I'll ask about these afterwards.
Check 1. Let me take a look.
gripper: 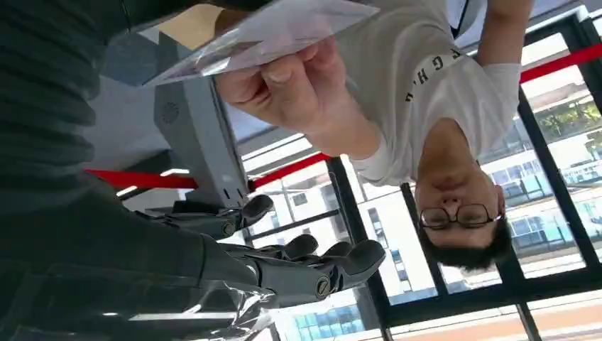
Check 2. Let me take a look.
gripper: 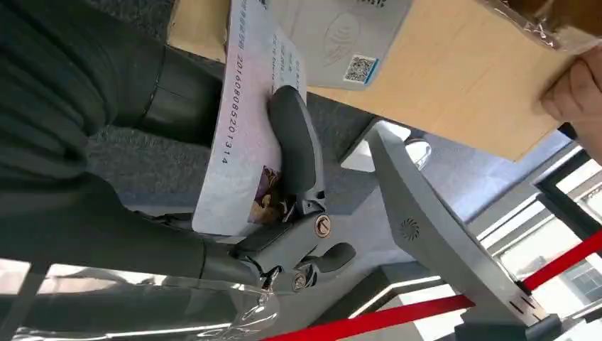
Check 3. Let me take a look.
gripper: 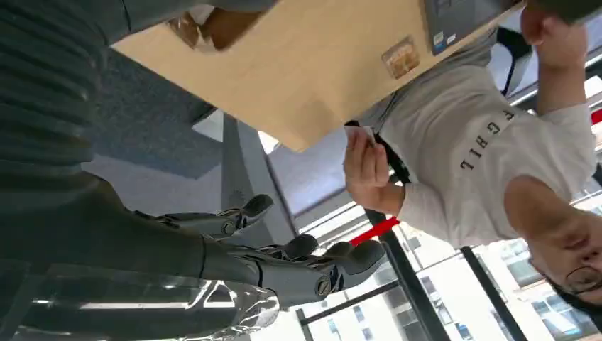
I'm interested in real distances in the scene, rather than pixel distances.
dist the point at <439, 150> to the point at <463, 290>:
2.83 meters
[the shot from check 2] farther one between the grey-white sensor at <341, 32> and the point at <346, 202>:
the point at <346, 202>
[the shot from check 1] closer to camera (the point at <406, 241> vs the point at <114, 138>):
the point at <114, 138>
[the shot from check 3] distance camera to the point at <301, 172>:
2.67 meters
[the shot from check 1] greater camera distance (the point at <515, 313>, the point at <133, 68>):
the point at <515, 313>
